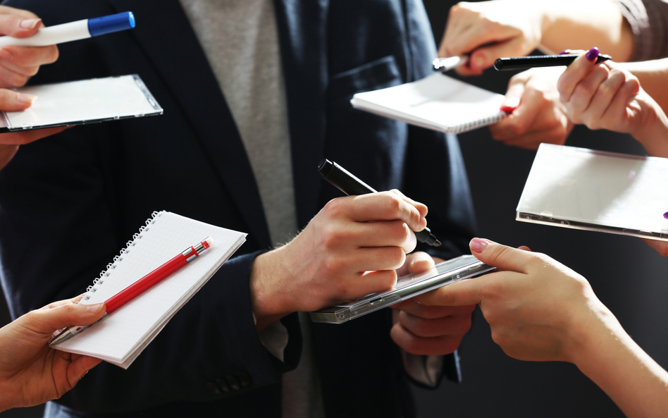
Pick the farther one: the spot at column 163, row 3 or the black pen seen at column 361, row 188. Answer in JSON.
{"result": "spot at column 163, row 3"}
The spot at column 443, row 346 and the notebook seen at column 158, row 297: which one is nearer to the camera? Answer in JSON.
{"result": "notebook seen at column 158, row 297"}
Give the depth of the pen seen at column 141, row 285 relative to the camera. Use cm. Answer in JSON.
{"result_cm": 42.5}
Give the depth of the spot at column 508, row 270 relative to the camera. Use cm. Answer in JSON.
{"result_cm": 45.6}
